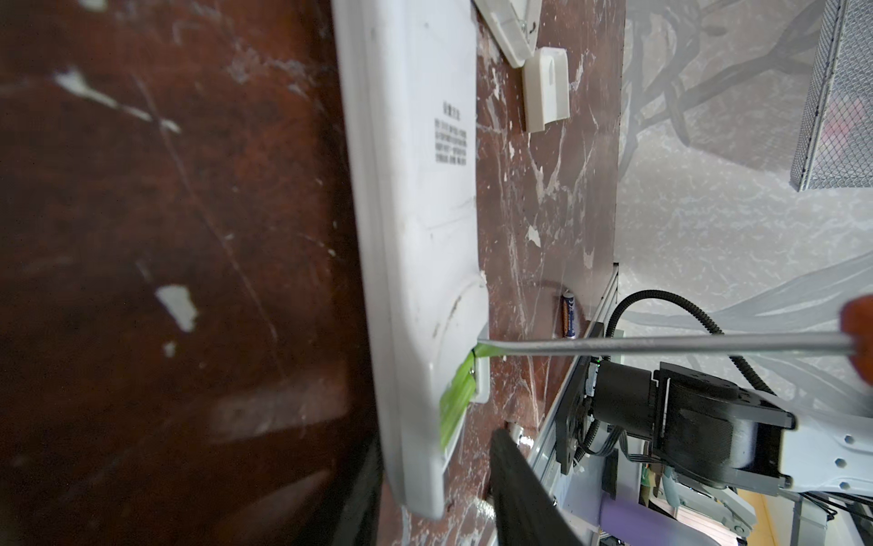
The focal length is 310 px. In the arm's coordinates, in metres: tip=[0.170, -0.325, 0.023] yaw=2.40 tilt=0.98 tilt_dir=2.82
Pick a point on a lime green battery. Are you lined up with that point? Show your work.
Lime green battery: pixel (456, 401)
Spot straight below the gripper: (391, 428)
Error right in the image: about 0.004 m
Error up in the image: about 0.015 m
Image right, in the arm's axes = (cos(yaw), sin(yaw)) = (cos(2.40), sin(2.40)) = (-0.737, 0.675)
Image up, in the arm's axes = (-sin(yaw), cos(yaw)) = (-0.675, -0.737)
Move = error right * image right + error up * image up = 0.004 * (-0.737, 0.675) + 0.015 * (-0.675, -0.737) = (-0.013, -0.008) m
Goal = tip + move = (0.170, -0.325) + (-0.013, -0.008) = (0.157, -0.333) m
Distance to move = sqrt((-0.013)^2 + (-0.008)^2) = 0.015 m
Lined up (within 0.02 m)? 0.015 < 0.02, so yes
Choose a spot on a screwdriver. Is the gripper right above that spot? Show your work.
Screwdriver: pixel (662, 345)
Spot straight below the gripper: (391, 428)
Error right in the image: about 0.042 m
Error up in the image: about 0.030 m
Image right, in the arm's axes = (cos(yaw), sin(yaw)) = (cos(2.40), sin(2.40)) = (-0.737, 0.675)
Image up, in the arm's axes = (-sin(yaw), cos(yaw)) = (-0.675, -0.737)
Move = error right * image right + error up * image up = 0.042 * (-0.737, 0.675) + 0.030 * (-0.675, -0.737) = (-0.051, 0.006) m
Goal = tip + move = (0.170, -0.325) + (-0.051, 0.006) = (0.119, -0.319) m
Distance to move = sqrt((-0.051)^2 + 0.006^2) = 0.051 m
Lined up (within 0.02 m)? 0.051 >= 0.02, so no
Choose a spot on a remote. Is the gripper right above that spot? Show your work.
Remote: pixel (415, 189)
Spot straight below the gripper: (391, 428)
Error right in the image: about -0.015 m (measured in the arm's xy plane; from this camera angle, the point appears right of the landing spot)
Error up in the image: about 0.071 m
Image right, in the arm's axes = (cos(yaw), sin(yaw)) = (cos(2.40), sin(2.40)) = (-0.737, 0.675)
Image up, in the arm's axes = (-sin(yaw), cos(yaw)) = (-0.675, -0.737)
Move = error right * image right + error up * image up = -0.015 * (-0.737, 0.675) + 0.071 * (-0.675, -0.737) = (-0.037, -0.062) m
Goal = tip + move = (0.170, -0.325) + (-0.037, -0.062) = (0.133, -0.387) m
Distance to move = sqrt((-0.037)^2 + (-0.062)^2) = 0.072 m
Lined up (within 0.02 m)? 0.072 >= 0.02, so no
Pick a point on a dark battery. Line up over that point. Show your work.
Dark battery: pixel (569, 315)
Spot straight below the gripper: (391, 428)
Error right in the image: about 0.218 m
Error up in the image: about -0.007 m (measured in the arm's xy plane; from this camera angle, the point appears above the landing spot)
Image right, in the arm's axes = (cos(yaw), sin(yaw)) = (cos(2.40), sin(2.40)) = (-0.737, 0.675)
Image up, in the arm's axes = (-sin(yaw), cos(yaw)) = (-0.675, -0.737)
Move = error right * image right + error up * image up = 0.218 * (-0.737, 0.675) + (-0.007) * (-0.675, -0.737) = (-0.156, 0.152) m
Goal = tip + move = (0.170, -0.325) + (-0.156, 0.152) = (0.014, -0.173) m
Distance to move = sqrt((-0.156)^2 + 0.152^2) = 0.218 m
Already lined up (within 0.02 m)? 0.218 >= 0.02, so no
